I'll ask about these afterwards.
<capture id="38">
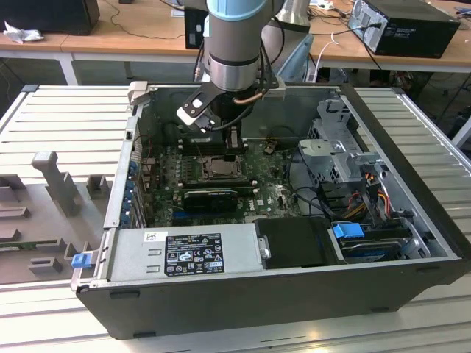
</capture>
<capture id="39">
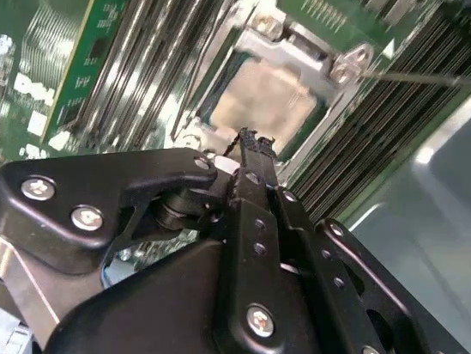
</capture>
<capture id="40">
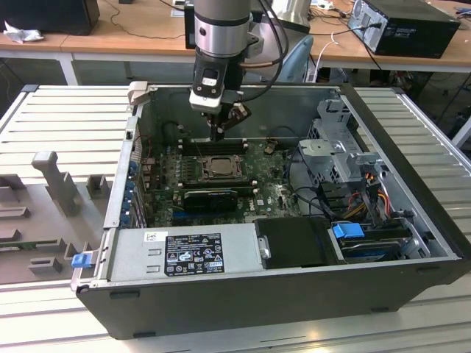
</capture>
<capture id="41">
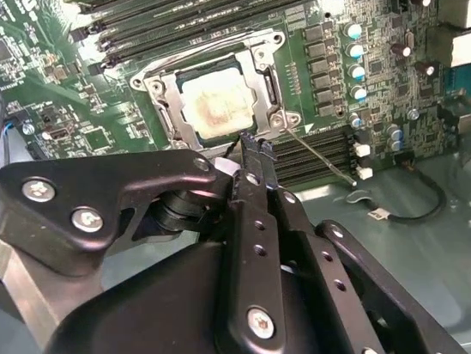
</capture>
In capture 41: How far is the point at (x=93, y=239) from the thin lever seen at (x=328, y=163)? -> roughly 21.5 cm
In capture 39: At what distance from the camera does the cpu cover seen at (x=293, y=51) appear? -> Its depth is about 15.7 cm.
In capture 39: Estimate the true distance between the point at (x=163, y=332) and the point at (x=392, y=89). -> Best guess: 16.4 cm.
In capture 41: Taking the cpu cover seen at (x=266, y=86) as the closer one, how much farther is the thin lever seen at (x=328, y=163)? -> Just about 3.7 cm.
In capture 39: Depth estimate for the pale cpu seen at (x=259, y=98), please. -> Approximately 16.7 cm.
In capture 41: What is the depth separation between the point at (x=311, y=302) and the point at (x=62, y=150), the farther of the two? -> Just about 16.4 cm.
